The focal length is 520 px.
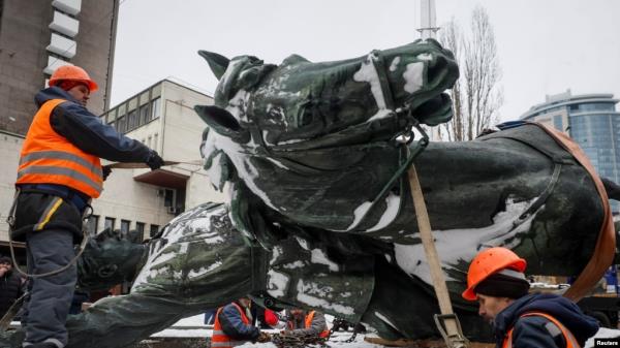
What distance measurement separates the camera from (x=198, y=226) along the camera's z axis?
3066mm

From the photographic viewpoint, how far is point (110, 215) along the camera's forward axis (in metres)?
22.4

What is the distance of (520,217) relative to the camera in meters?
2.25

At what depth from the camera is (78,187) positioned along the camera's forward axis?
253 cm

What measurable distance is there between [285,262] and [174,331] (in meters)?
2.68

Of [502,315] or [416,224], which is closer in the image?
[502,315]

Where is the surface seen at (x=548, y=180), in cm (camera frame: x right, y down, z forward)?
(104, 3, 229)

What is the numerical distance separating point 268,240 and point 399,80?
1026 millimetres

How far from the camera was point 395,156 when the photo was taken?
6.49 ft

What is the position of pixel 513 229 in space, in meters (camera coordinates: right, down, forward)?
(0.88, 0.24, 2.26)

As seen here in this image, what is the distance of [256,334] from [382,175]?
12.1 ft

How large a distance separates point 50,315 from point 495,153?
6.75 feet

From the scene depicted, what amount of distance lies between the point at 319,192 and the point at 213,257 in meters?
1.10

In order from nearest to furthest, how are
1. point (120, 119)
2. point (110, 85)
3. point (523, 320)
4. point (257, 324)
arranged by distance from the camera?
point (523, 320), point (257, 324), point (110, 85), point (120, 119)

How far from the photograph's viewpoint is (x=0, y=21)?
61.9 feet

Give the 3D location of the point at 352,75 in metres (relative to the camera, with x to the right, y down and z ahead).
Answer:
(0.14, -0.32, 1.73)

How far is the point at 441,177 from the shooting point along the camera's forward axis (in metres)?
2.17

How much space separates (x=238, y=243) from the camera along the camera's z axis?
292 centimetres

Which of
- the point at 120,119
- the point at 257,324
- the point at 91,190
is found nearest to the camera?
the point at 91,190

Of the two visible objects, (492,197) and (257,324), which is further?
(257,324)

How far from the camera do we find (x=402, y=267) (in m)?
2.55

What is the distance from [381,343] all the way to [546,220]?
1683 mm
